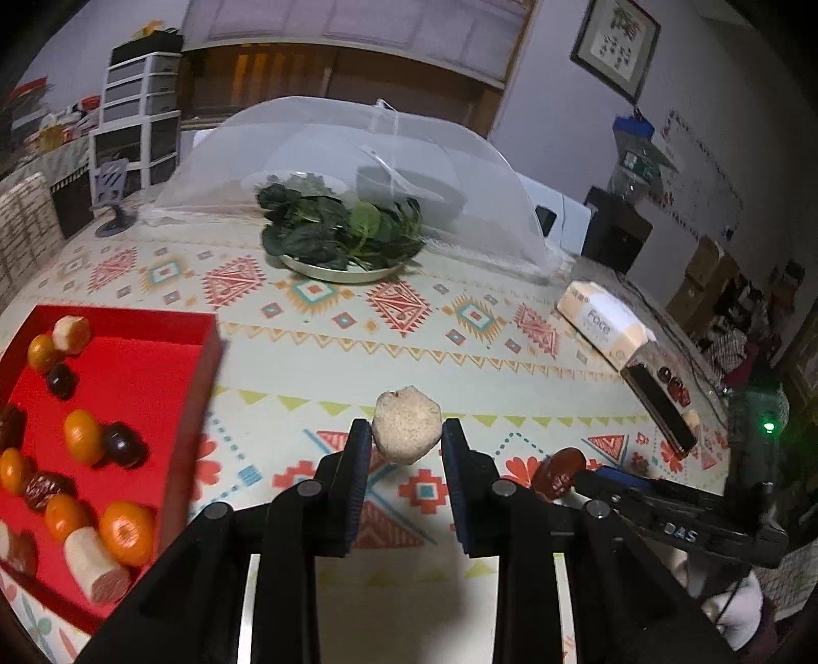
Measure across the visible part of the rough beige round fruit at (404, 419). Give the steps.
Actual size ≈ 3.0 cm
Endpoints: (397, 389), (416, 461)
Size in the image = √((416 - 397)² + (461 - 389)²) = 74 px
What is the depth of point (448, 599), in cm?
13.9
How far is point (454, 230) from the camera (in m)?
0.45
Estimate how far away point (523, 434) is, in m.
0.25
